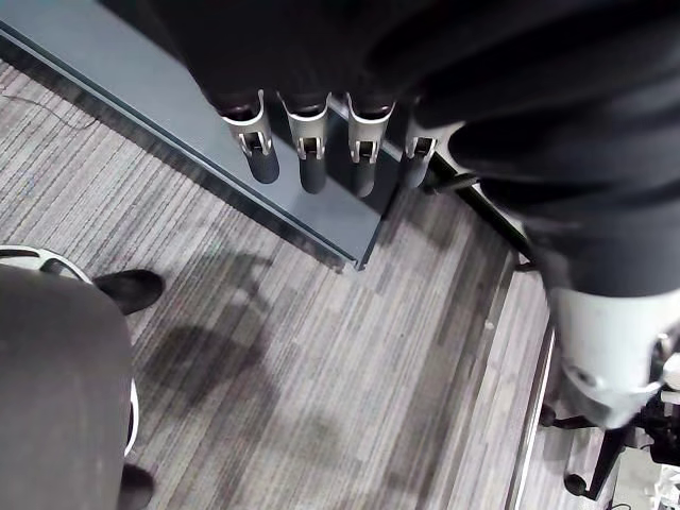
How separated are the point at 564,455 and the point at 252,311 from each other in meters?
1.12

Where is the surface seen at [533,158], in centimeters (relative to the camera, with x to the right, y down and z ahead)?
(3.5, -2.0, 6.3)

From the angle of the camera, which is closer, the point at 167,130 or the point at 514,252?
the point at 167,130

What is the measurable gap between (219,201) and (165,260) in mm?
141

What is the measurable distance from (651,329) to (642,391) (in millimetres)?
34

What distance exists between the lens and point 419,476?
0.77 meters

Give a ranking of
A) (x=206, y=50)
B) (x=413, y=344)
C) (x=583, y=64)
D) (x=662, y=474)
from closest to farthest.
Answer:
(x=583, y=64) → (x=206, y=50) → (x=413, y=344) → (x=662, y=474)

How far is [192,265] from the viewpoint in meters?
0.57

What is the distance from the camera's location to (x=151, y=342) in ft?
1.75

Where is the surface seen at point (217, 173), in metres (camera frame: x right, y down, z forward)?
(-0.196, -0.134, 0.479)

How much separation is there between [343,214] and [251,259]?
8.01 inches

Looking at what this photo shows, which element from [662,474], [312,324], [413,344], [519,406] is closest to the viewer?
[312,324]

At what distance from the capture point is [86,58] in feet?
1.33

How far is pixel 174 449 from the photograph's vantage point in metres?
0.54

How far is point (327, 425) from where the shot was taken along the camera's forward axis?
671mm

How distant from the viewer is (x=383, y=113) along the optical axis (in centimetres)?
12.4

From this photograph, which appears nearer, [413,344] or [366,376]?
[366,376]

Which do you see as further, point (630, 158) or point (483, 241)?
point (483, 241)

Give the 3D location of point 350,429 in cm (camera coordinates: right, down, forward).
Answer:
(-0.1, 35.1, 69.4)

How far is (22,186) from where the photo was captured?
467 millimetres

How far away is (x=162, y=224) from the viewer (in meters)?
0.55

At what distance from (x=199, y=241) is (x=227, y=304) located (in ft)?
0.41
